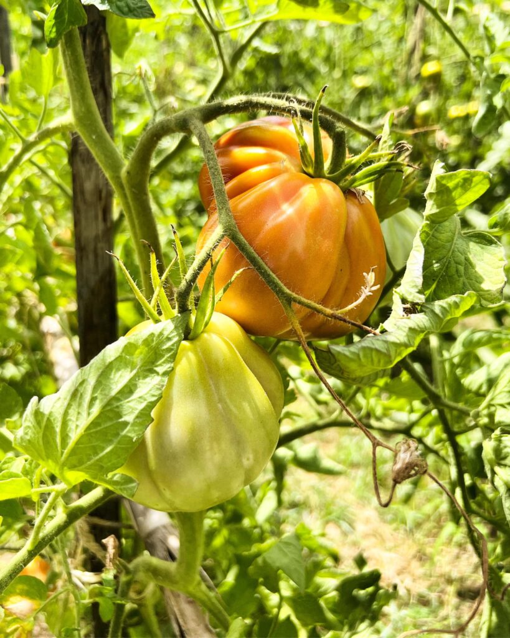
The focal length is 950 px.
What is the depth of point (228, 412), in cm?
36.7
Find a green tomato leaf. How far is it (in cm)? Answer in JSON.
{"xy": [103, 409], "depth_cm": 35.0}
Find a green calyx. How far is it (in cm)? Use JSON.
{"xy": [340, 158], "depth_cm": 41.0}
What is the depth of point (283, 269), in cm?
39.0
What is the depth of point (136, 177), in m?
0.444
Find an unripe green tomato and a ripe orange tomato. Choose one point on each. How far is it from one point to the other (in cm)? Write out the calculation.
Unripe green tomato: at (209, 422), depth: about 36.2 cm
Ripe orange tomato: at (291, 234), depth: about 38.8 cm
Offset across the image: about 8.1 cm
Depth offset = 38.8 - 36.2 = 2.6 cm
Straight-line distance = sqrt(offset across the image^2 + depth offset^2) = sqrt(8.1^2 + 2.6^2) = 8.5 cm
